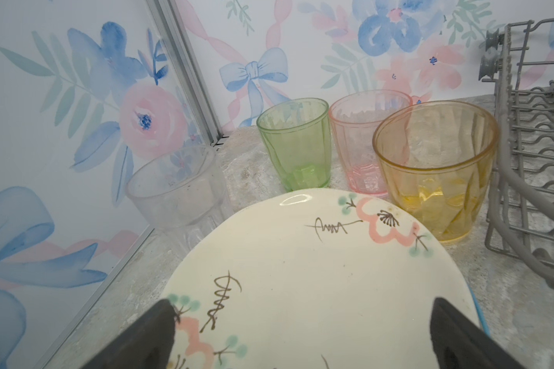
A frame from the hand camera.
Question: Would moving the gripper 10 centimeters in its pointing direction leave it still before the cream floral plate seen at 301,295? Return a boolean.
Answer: false

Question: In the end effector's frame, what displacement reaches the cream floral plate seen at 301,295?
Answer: right: 0.1 centimeters, then down: 7.1 centimeters, then forward: 6.3 centimeters

